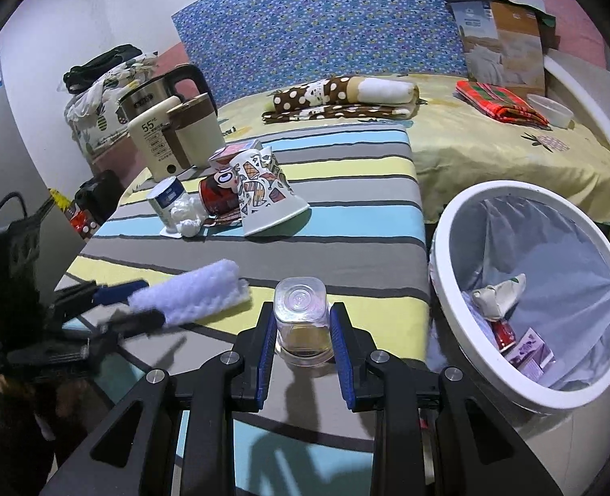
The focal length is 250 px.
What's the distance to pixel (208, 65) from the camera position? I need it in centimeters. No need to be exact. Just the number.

116

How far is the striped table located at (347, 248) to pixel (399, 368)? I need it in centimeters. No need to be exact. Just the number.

14

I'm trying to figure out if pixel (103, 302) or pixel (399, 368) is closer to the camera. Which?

pixel (399, 368)

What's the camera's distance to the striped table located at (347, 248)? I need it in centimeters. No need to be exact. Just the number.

20

